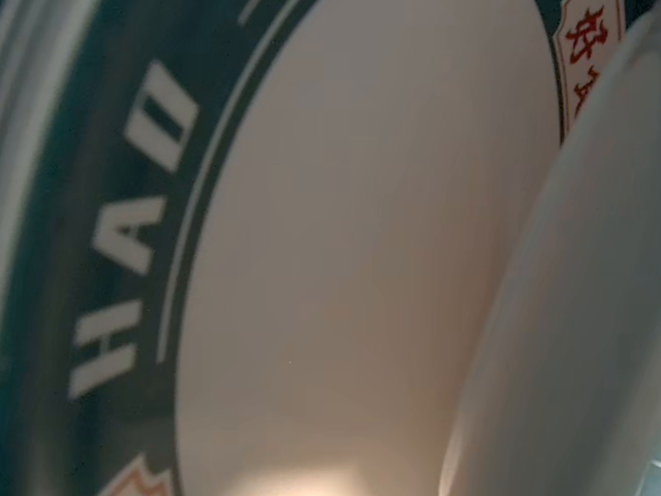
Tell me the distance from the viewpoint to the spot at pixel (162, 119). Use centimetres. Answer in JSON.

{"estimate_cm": 6.3}

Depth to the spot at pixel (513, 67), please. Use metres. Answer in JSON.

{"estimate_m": 0.121}

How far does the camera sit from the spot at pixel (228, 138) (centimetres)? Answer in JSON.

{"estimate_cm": 7.3}

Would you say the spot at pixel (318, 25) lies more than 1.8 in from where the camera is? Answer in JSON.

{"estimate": true}

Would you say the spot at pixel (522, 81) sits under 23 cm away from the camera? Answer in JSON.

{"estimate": true}

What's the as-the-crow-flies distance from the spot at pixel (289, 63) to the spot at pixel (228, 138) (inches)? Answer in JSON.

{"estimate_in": 0.5}

